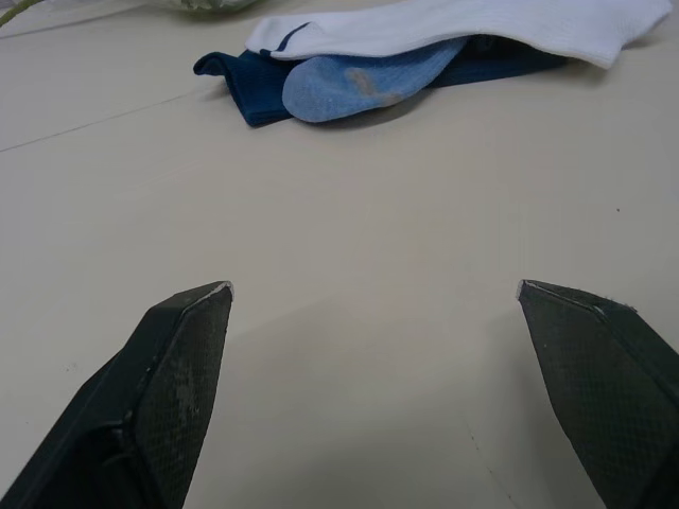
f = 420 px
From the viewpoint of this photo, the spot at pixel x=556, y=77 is 20 cm away.
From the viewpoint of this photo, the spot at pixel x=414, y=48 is 20 cm away.
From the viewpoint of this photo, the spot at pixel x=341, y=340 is 12 cm away.
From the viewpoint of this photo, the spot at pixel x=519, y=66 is 21 cm away.
